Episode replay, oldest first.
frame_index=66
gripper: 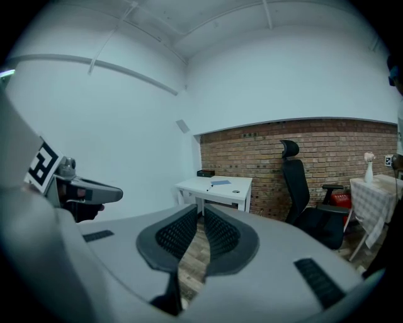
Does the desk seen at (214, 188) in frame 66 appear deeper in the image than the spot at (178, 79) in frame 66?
no
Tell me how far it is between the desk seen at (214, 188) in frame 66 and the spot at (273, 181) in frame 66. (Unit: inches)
about 30.1 inches
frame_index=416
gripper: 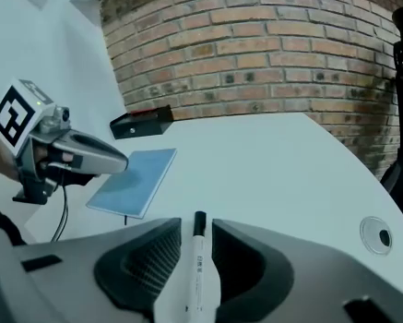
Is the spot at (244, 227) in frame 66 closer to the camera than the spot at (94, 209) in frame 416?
yes
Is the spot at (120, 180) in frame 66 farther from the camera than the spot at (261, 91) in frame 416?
yes
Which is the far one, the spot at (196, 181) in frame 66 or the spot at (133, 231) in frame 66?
the spot at (196, 181) in frame 66
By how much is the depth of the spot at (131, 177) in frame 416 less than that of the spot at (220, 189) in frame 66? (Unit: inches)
22.7 inches
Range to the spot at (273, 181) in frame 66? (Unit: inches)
about 39.4 inches
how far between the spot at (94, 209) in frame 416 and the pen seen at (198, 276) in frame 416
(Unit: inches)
about 9.5 inches
